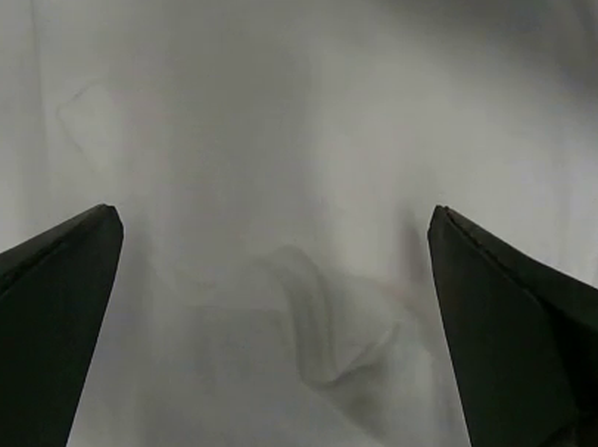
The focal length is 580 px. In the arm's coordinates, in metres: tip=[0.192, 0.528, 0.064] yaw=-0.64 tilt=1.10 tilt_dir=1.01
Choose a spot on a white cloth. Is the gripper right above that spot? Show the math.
White cloth: at (286, 66)
Spot straight below the gripper: (300, 234)
Error right in the image ≈ -0.005 m
Error up in the image ≈ 0.059 m
Image right, in the arm's axes = (cos(yaw), sin(yaw)) = (cos(-0.64), sin(-0.64)) = (0.802, -0.597)
Image up, in the arm's axes = (-sin(yaw), cos(yaw)) = (0.597, 0.802)
Move = error right * image right + error up * image up = -0.005 * (0.802, -0.597) + 0.059 * (0.597, 0.802) = (0.031, 0.050) m
Goal = tip + move = (0.192, 0.528) + (0.031, 0.050) = (0.223, 0.578) m
Distance to move = sqrt(0.031^2 + 0.050^2) = 0.059 m
Lined up (within 0.02 m)? 0.059 >= 0.02, so no
